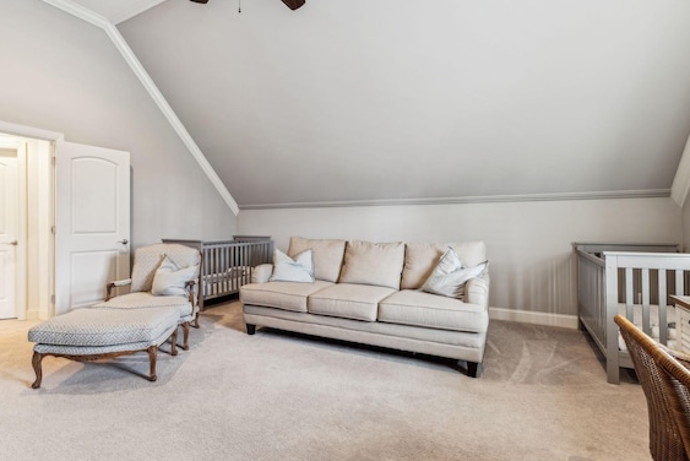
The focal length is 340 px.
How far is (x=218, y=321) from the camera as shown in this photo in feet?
12.9

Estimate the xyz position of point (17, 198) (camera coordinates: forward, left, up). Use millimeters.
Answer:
(3891, 3895, 389)

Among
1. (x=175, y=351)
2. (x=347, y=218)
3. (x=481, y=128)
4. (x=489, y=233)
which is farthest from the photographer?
(x=347, y=218)

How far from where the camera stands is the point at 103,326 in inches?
92.4

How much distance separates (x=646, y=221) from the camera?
3.59 m

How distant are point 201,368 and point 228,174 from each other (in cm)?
322

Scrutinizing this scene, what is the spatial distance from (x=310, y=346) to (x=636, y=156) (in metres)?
3.49

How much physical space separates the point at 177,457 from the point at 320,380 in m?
1.06

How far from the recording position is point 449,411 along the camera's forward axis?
2.14 meters

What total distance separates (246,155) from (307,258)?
5.84 ft

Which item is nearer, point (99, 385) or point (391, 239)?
point (99, 385)

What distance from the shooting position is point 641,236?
3587mm

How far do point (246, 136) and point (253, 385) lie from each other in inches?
122

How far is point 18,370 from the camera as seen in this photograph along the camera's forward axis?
8.39 feet

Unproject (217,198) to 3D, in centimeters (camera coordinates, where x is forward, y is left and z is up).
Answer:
(541, 206, 53)

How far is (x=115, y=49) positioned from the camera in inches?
156

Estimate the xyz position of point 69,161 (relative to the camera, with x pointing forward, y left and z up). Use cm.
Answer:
(355, 298, 75)

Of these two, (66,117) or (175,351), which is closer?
(175,351)

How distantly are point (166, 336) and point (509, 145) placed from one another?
3587mm

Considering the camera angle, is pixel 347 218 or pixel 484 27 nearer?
pixel 484 27

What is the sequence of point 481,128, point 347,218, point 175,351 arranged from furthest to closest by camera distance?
point 347,218 > point 481,128 > point 175,351

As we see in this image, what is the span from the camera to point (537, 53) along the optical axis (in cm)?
274

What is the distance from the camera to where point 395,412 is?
83.2 inches
